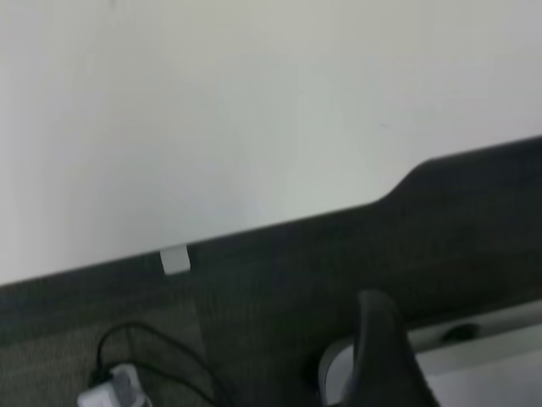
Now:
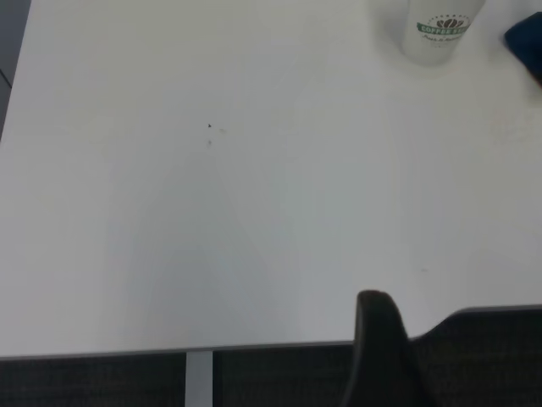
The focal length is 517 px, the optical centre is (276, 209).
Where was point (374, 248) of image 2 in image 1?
[325, 111]
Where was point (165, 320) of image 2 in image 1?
[110, 228]
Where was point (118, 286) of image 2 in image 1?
[47, 200]
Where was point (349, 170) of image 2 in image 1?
[286, 18]
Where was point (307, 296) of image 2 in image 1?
[259, 177]
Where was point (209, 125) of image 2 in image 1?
out of view
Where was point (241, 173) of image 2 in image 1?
[159, 42]
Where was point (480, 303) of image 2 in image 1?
[440, 153]
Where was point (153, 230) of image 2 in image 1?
[71, 129]
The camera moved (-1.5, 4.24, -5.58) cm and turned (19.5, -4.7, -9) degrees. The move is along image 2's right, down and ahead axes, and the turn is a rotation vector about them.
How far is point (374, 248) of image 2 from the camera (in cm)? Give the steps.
Same point in image 1: (325, 111)
Lens distortion: small
Corrected for the turn = (325, 111) rotated by (-19.5, 4.7, 9) degrees = (369, 300)
Shift in y = 300 − 248 = 52 px
Pixels from centre = 300 − 209 = 91 px
Depth = (focal length × move down − pixels from centre × move ahead) ÷ shift = (517 × 4.24 − 91 × (-5.58)) ÷ 52 = (2192.08 − (-507.78)) ÷ 52 = 2699.86 ÷ 52 = 51.9 cm
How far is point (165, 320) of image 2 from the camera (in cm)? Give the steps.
Same point in image 1: (110, 228)
Lens distortion: small
Corrected for the turn = (110, 228) rotated by (-19.5, 4.7, 9) degrees = (132, 385)
Shift in y = 385 − 320 = 65 px
Pixels from centre = 385 − 209 = 176 px
Depth = (focal length × move down − pixels from centre × move ahead) ÷ shift = (517 × 4.24 − 176 × (-5.58)) ÷ 65 = (2192.08 − (-982.08)) ÷ 65 = 3174.16 ÷ 65 = 48.8 cm
